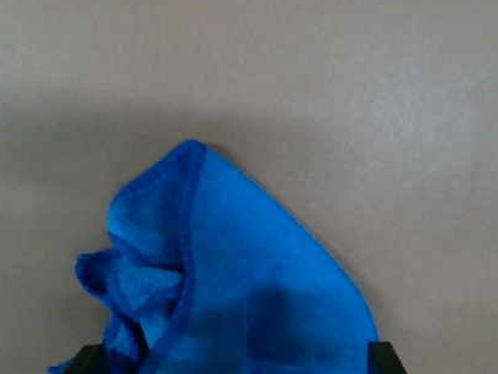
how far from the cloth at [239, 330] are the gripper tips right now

1.0 cm

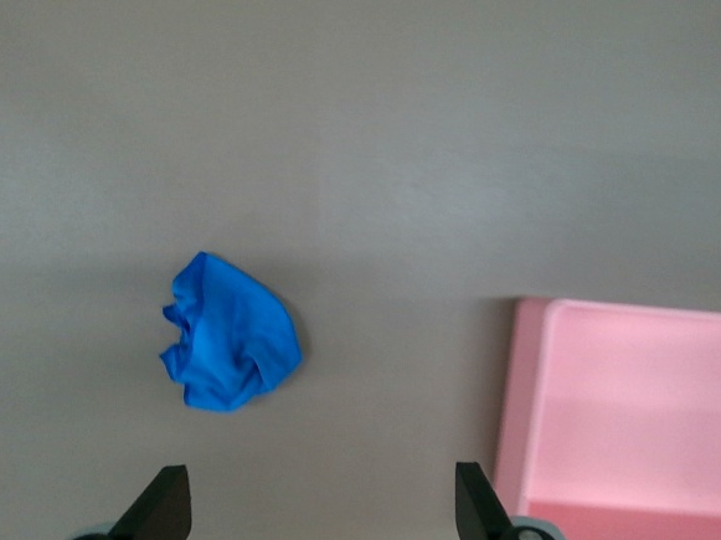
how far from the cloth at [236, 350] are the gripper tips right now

30.8 cm

